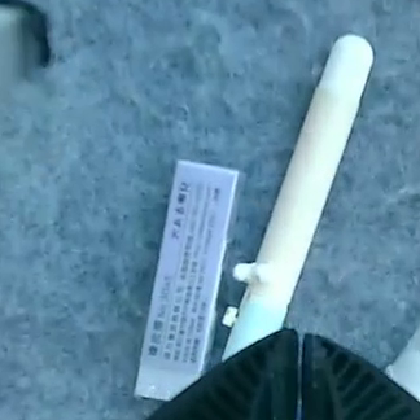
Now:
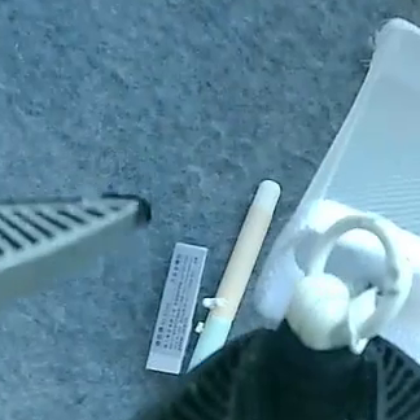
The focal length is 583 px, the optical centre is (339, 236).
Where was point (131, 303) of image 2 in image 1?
[109, 270]
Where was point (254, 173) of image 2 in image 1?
[321, 23]
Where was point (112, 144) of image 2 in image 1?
out of view
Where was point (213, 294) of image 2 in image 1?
[252, 257]
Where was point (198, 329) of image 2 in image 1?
[229, 321]
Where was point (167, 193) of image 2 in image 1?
[162, 67]
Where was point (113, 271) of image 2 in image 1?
[74, 213]
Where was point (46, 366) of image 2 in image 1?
out of view
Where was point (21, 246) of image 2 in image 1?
out of view
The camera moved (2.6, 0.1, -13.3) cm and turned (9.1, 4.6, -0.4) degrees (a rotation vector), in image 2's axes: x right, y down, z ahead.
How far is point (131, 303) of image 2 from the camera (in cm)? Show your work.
Same point in image 1: (109, 270)
Lens distortion: small
Corrected for the turn = (109, 270) rotated by (-9.1, -4.6, 0.4) degrees = (46, 366)
Parallax in x = 46 − 131 = -85 px
Pixels from centre = 46 − 339 = -293 px
Depth = (focal length × move right − pixels from centre × move ahead) / parallax = (583 × 2.6 − (-293) × (-13.3)) / (-85) = (1515.8 − 3896.9) / (-85) = -2381.1 / (-85) = 28.0 cm
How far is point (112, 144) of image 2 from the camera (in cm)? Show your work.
Same point in image 1: out of view, so can't triangulate
Depth by eye ≈ 29.4 cm
